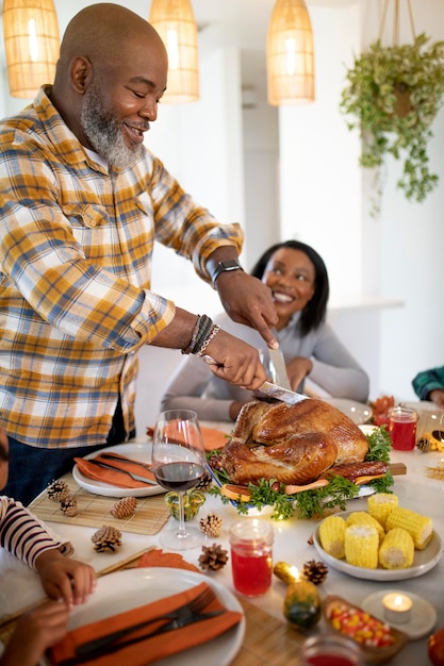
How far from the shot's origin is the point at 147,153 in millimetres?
1863

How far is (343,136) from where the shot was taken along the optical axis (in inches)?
145

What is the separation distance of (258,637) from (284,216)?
12.6 ft

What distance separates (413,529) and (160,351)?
204 centimetres

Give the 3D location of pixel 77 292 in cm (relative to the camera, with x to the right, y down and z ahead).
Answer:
(-29, -8, 129)

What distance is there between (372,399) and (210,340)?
2.83m

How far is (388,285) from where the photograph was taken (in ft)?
15.5

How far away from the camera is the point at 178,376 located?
2.22 meters

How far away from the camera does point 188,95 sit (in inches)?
89.8

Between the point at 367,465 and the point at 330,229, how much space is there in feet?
8.95

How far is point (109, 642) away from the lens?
86cm

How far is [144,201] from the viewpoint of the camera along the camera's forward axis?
1.78 m

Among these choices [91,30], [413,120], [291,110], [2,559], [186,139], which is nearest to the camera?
[2,559]

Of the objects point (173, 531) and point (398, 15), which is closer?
point (173, 531)

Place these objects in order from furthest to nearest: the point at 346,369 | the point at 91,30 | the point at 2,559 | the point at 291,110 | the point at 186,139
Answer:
the point at 186,139 > the point at 291,110 > the point at 346,369 > the point at 91,30 > the point at 2,559

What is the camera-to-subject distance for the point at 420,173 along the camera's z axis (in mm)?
4059

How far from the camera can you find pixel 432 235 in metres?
4.28

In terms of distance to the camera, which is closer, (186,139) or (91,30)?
(91,30)

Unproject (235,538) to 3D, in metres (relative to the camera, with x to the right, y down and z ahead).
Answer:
(0.02, 0.33, 1.03)

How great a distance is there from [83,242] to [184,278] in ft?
12.9

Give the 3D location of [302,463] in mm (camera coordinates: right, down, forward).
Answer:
(162, 262, 1279)

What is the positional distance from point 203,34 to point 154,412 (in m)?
2.85

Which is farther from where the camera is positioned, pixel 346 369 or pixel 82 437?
pixel 346 369
